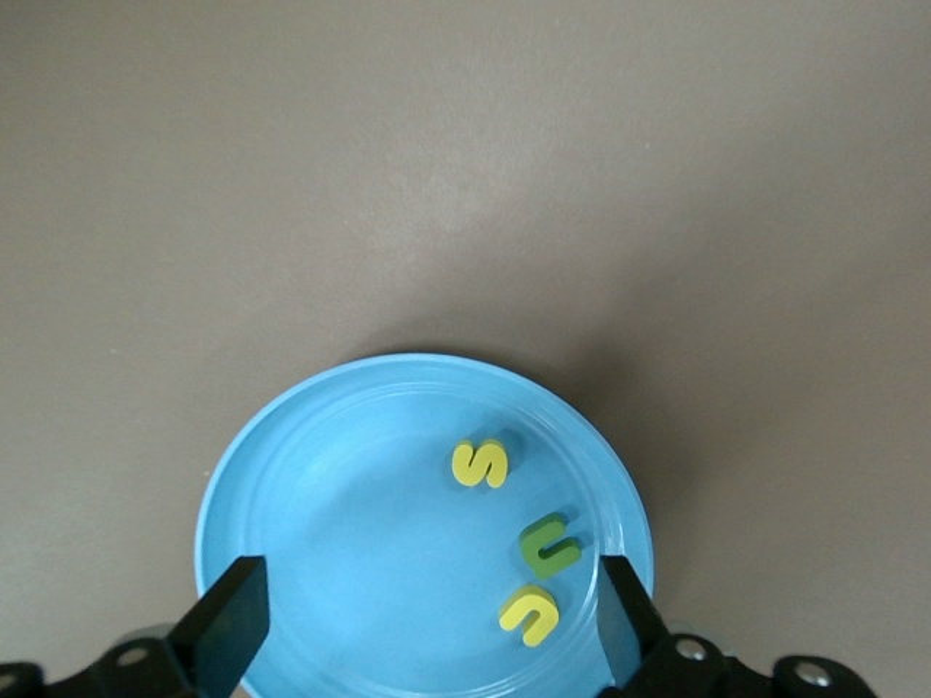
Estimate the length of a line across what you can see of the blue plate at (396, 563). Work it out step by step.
Actual size: about 19.0 cm
Edge pixels: (198, 526), (646, 526)
Size in the image = 646 - 198 = 448 px
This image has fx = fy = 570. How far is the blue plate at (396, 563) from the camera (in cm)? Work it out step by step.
Distance = focal length * actual size / size in the image = 570 * 19.0 / 448 = 24.2 cm
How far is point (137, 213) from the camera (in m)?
0.24
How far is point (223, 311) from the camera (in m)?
0.25
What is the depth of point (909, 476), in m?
0.25
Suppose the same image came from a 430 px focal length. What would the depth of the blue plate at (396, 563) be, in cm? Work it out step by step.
Distance = focal length * actual size / size in the image = 430 * 19.0 / 448 = 18.2 cm
